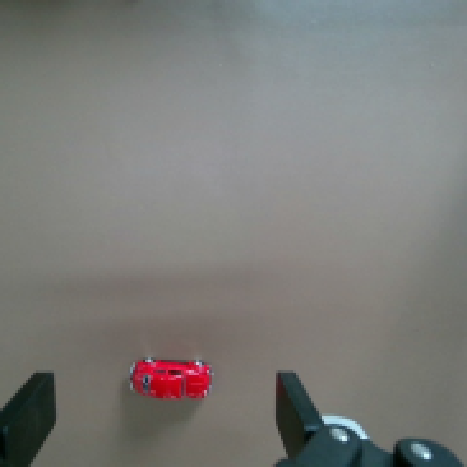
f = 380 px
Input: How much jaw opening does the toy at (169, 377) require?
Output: About 4.7 cm
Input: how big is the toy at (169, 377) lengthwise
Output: About 11.2 cm
